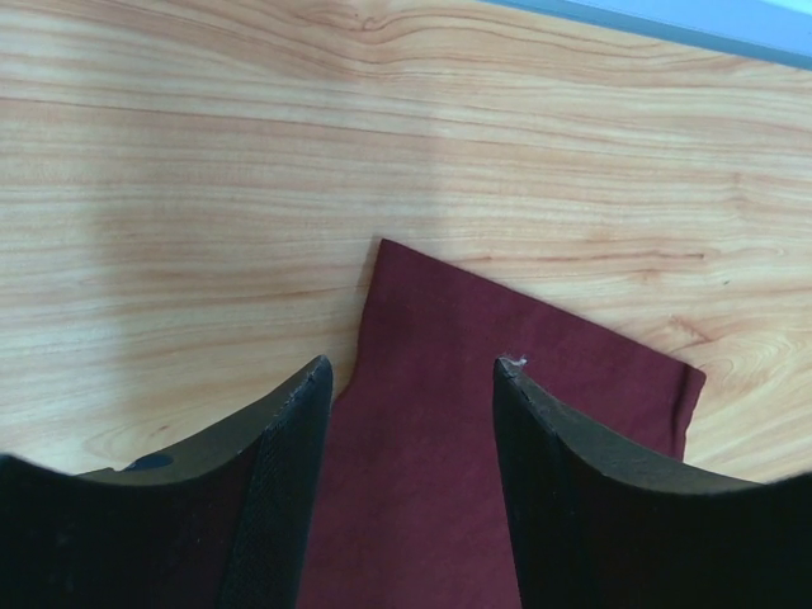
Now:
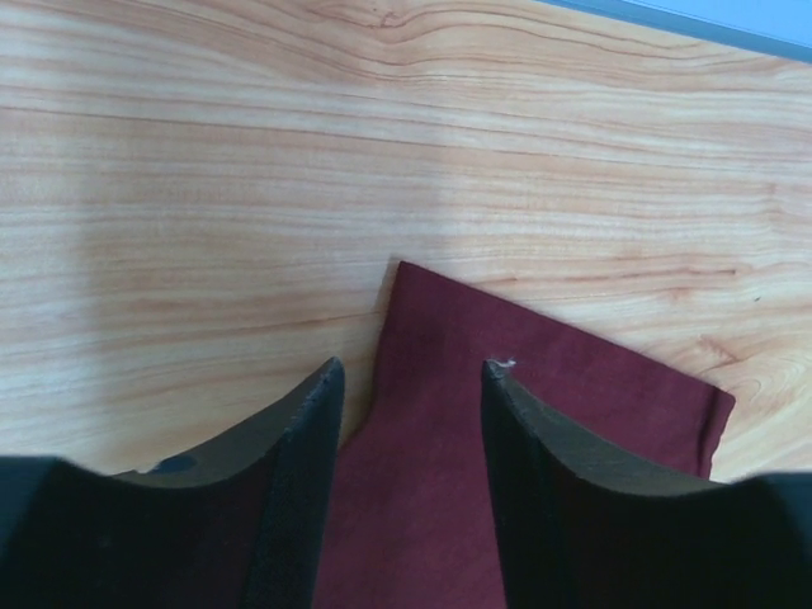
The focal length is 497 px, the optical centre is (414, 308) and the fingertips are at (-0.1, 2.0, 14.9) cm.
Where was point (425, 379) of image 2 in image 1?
[406, 348]
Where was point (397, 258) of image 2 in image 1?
[380, 236]
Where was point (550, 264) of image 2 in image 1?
[522, 245]
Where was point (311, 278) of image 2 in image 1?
[301, 253]
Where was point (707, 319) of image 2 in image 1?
[677, 300]
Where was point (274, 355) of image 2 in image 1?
[268, 322]
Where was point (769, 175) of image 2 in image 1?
[733, 165]
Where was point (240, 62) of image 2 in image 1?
[237, 62]
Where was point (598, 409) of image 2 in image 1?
[572, 382]
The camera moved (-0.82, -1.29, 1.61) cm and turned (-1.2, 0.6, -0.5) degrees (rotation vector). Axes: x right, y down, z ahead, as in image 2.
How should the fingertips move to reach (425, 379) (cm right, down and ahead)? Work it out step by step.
Same point in image 1: (406, 348)
Lens distortion: small
Without the rotation = (406, 348) rotated by (1.2, -0.6, 0.5) degrees = (401, 337)
Disparity in y = 337 - 379 = -42 px
Pixels from centre = 337 - 308 = 29 px
Depth = (focal length * move down - pixels from centre * move ahead) / disparity = (497 * (-1.29) - 29 * 1.61) / (-42) = (-641.13 - 46.69) / (-42) = -687.82 / (-42) = 16.4 cm
Right of the camera = (x - centre x) * depth / focal length = (425 - 414) * 16.4 / 497 = 0.4 cm
Down from the camera = (y - centre y) * depth / focal length = (379 - 308) * 16.4 / 497 = 2.3 cm
Offset = (right, down, depth) - fingertips = (0.4, 2.3, 16.4) - (-0.1, 2.0, 14.9) = (0.5, 0.3, 1.5) cm
Would closing now pinch that exact spot? maybe
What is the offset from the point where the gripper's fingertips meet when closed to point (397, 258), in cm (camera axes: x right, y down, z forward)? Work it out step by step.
Same point in image 1: (380, 236)
Lens distortion: small
Without the rotation = (380, 236) rotated by (1.2, -0.6, 0.5) degrees = (375, 225)
Disparity in y = 225 - 258 = -33 px
Pixels from centre = 225 - 308 = -83 px
Depth = (focal length * move down - pixels from centre * move ahead) / disparity = (497 * (-1.29) - (-83) * 1.61) / (-33) = (-641.13 - (-133.63)) / (-33) = -507.5 / (-33) = 15.4 cm
Right of the camera = (x - centre x) * depth / focal length = (397 - 414) * 15.4 / 497 = -0.5 cm
Down from the camera = (y - centre y) * depth / focal length = (258 - 308) * 15.4 / 497 = -1.5 cm
Offset = (right, down, depth) - fingertips = (-0.5, -1.5, 15.4) - (-0.1, 2.0, 14.9) = (-0.4, -3.5, 0.5) cm
Would closing now pinch that exact spot? no
